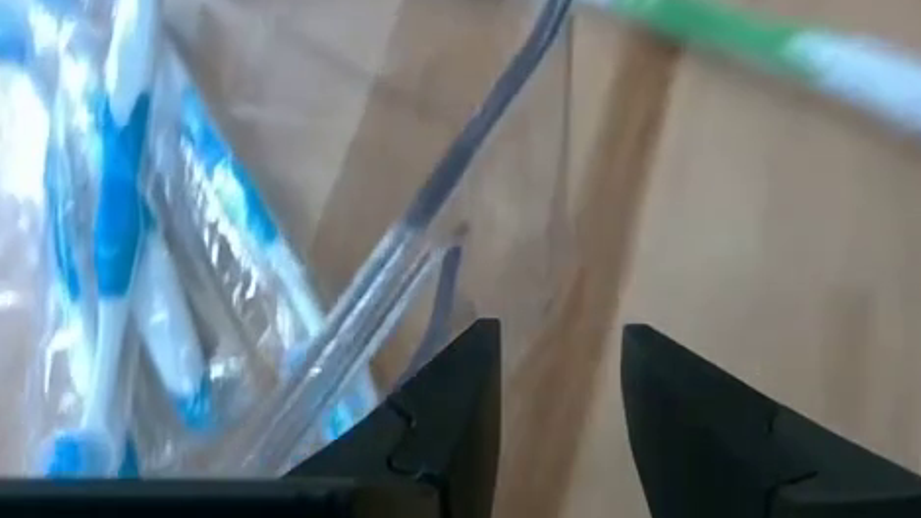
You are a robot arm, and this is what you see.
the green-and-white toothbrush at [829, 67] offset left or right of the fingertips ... right by 7.4 centimeters
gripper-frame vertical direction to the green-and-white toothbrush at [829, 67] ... up
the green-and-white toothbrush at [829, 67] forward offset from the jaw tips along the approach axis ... 7.1 centimeters
